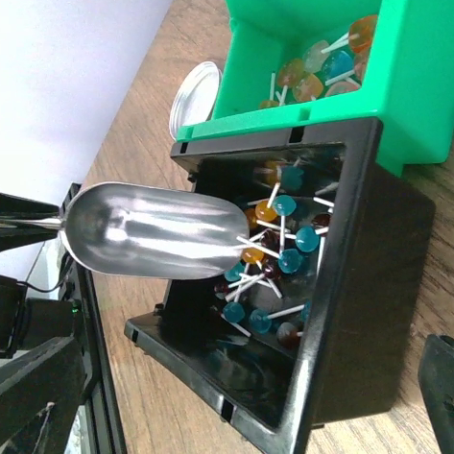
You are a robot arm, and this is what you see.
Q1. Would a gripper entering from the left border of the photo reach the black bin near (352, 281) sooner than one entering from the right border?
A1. No.

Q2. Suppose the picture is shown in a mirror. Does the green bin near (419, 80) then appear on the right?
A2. No.

